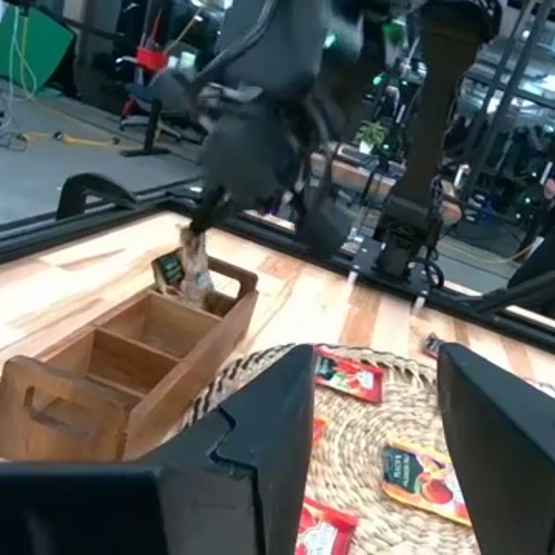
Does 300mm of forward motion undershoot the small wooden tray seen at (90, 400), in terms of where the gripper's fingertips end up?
No
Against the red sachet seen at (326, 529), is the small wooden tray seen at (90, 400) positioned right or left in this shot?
left
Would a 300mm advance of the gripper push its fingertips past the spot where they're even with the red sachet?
Yes
